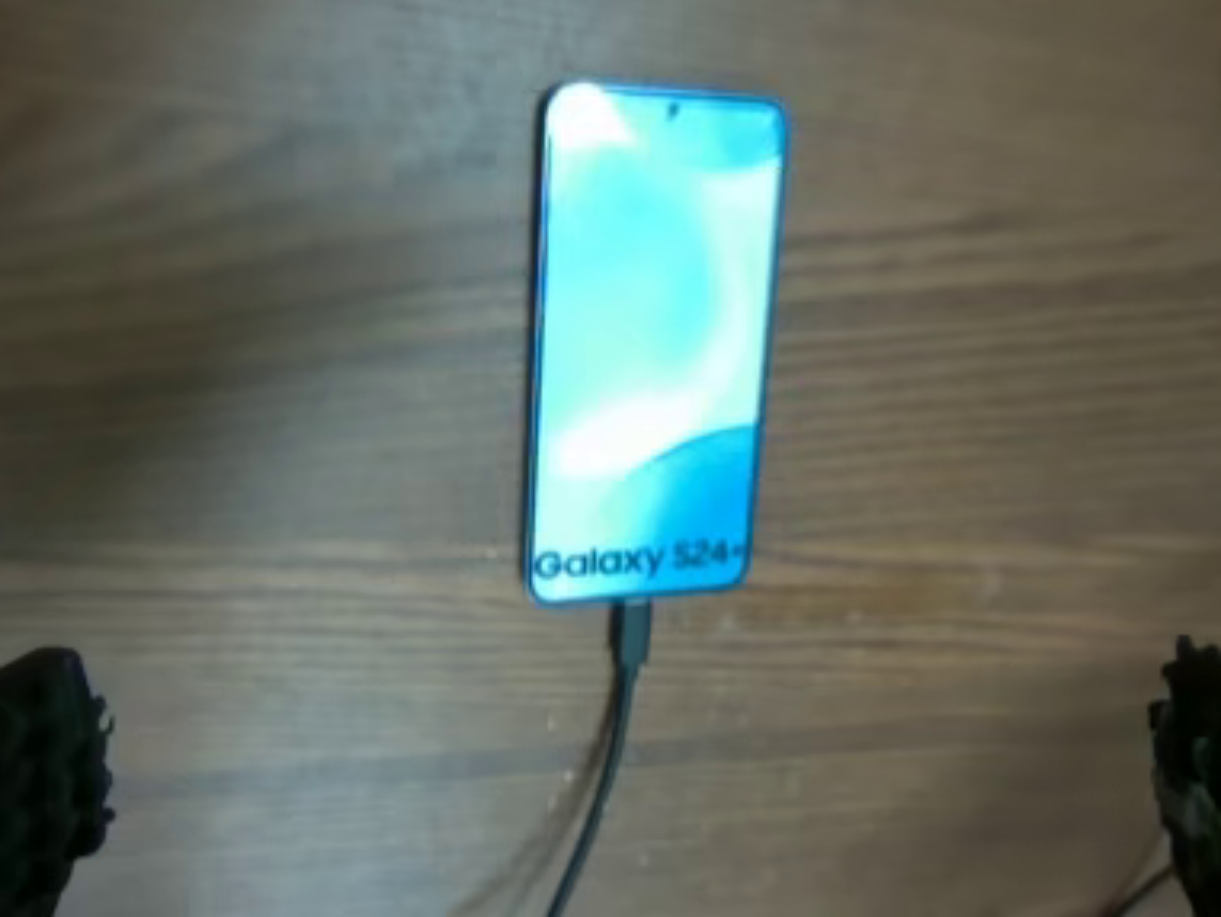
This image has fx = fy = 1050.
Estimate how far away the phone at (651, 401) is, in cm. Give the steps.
Physical span ≈ 15.8 cm
Edge pixels: (643, 599), (666, 86)
Span in pixels = √((666 - 643)² + (599 - 86)²) = 514 px
Depth = focal length × physical span / span in pixels = 1050 × 15.8 / 514 = 32.3 cm
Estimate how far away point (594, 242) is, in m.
0.302
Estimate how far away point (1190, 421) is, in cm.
39.9
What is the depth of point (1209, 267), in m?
0.385
